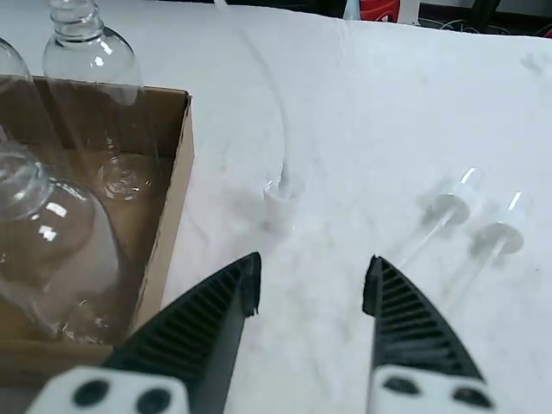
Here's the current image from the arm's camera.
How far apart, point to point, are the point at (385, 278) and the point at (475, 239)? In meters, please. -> Just about 0.185 m.
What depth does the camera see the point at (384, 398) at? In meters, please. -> It's about 0.072 m away.
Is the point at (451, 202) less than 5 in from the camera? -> no
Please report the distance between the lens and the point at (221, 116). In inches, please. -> It's 12.8 in away.
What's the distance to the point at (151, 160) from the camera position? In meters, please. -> Depth: 0.269 m.
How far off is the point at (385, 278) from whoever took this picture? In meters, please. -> The point at (385, 278) sits about 0.120 m away.
